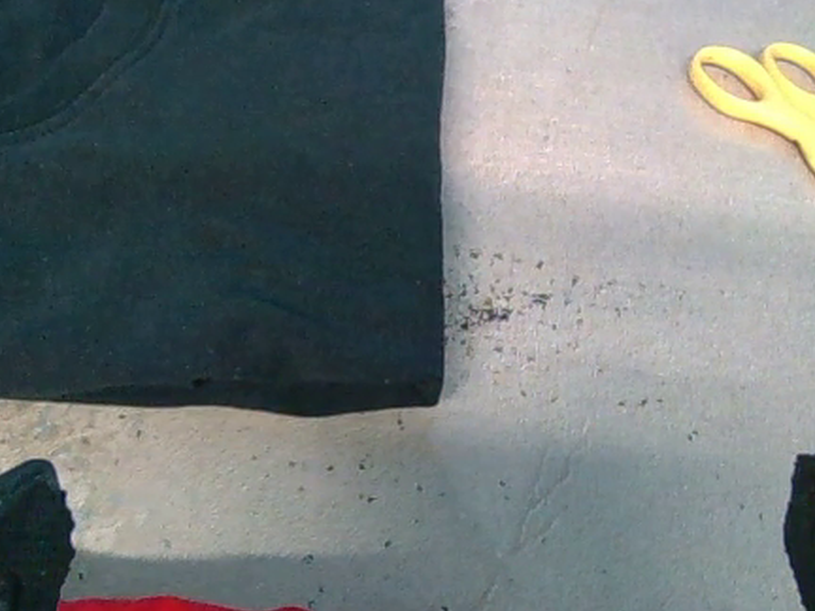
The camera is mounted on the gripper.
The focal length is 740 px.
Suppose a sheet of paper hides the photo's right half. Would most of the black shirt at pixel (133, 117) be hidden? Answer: no
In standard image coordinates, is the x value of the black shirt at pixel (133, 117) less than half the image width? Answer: yes
